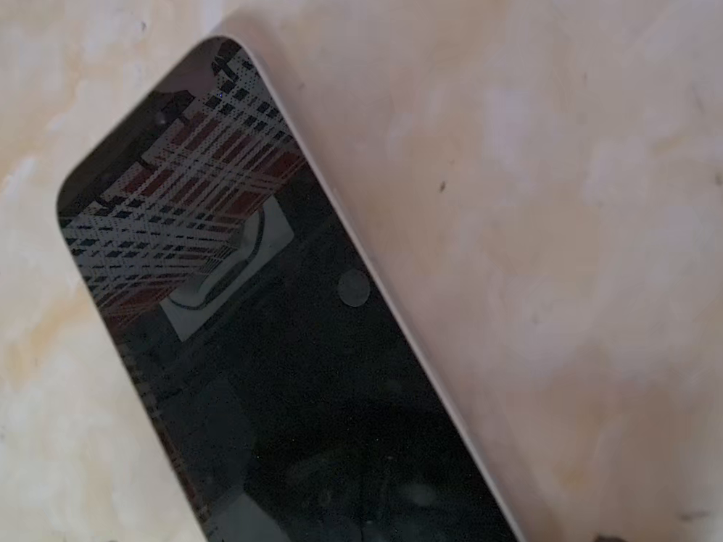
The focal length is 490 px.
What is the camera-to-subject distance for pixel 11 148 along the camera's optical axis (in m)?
0.16

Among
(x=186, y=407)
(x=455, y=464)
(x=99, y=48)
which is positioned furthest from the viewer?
(x=99, y=48)

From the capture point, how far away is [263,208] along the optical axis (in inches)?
4.76

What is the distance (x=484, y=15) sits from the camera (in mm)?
114

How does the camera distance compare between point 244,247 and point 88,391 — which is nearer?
point 244,247

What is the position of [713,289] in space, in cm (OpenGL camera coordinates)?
(6.9, -0.4, -9.7)

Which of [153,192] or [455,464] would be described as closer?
[455,464]

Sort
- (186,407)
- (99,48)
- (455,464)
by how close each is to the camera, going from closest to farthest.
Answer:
1. (455,464)
2. (186,407)
3. (99,48)

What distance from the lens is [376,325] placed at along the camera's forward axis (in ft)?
0.36

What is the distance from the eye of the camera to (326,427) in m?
0.11

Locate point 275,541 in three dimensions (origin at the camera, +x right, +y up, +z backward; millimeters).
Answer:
(-21, -63, -117)

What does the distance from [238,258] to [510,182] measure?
6.7cm

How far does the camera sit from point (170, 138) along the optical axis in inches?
5.15

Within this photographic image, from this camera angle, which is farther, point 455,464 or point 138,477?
point 138,477

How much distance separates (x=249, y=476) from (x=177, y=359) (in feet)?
0.11

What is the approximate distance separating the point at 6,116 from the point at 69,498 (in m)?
0.12

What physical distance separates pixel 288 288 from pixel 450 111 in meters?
0.05

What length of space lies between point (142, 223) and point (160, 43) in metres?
0.05

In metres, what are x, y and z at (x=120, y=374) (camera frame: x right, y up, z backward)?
(-0.072, -0.029, -0.141)

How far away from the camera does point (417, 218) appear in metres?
0.12

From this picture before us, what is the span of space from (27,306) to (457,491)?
0.14m

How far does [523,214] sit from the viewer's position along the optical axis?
10.9 centimetres

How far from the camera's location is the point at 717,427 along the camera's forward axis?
95 mm
